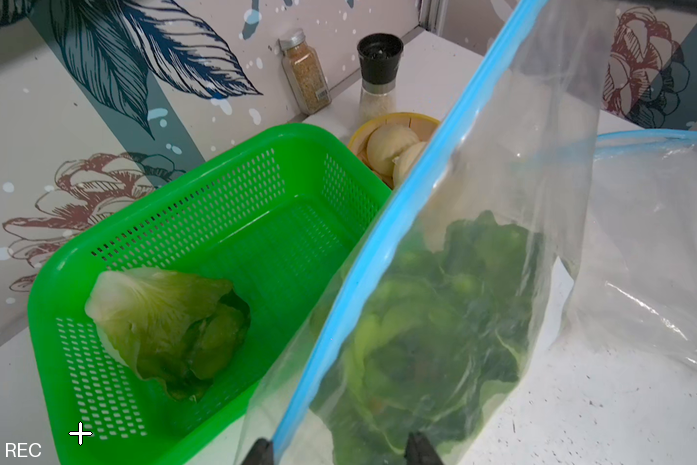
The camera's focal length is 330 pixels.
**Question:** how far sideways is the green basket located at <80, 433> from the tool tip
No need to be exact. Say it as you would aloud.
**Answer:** Left: twenty-two centimetres.

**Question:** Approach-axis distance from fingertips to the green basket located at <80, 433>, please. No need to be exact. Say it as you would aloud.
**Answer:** Thirteen centimetres.

